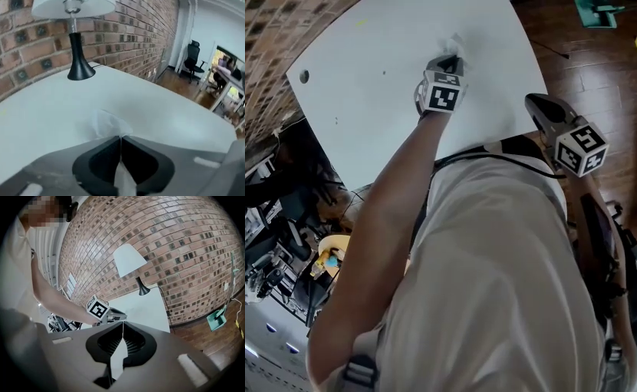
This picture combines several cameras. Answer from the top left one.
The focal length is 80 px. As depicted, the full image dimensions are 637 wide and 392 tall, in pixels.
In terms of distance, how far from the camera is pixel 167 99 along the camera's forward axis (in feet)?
0.620

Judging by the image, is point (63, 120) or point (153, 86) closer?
point (63, 120)

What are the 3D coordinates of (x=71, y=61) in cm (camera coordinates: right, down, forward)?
(-21.2, -15.2, 29.2)

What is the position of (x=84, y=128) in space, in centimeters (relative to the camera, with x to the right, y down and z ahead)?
(-6.0, 4.8, 11.9)

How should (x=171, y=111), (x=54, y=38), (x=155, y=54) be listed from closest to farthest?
(x=171, y=111), (x=54, y=38), (x=155, y=54)

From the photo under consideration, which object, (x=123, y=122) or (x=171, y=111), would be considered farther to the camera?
(x=171, y=111)

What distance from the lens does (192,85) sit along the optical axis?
1.838 metres

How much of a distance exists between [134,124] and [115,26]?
0.506 meters

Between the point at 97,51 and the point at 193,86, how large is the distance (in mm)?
2492

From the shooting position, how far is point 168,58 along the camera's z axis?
2124 mm

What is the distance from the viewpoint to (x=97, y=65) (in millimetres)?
330

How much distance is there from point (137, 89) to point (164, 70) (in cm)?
244.2

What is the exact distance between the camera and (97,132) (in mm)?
127

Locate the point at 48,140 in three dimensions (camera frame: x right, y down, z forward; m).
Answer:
(-0.111, 0.066, 0.092)

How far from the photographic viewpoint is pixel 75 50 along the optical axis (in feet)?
0.644

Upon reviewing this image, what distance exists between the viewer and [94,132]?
4.83 inches

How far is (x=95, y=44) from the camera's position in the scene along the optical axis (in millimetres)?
342

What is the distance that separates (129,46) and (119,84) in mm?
484

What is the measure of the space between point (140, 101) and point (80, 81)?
179mm

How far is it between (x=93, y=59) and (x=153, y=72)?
119.7cm

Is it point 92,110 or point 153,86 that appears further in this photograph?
point 153,86

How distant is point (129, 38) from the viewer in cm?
50.4

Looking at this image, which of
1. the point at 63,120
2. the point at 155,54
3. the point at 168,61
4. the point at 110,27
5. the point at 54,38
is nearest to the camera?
the point at 63,120
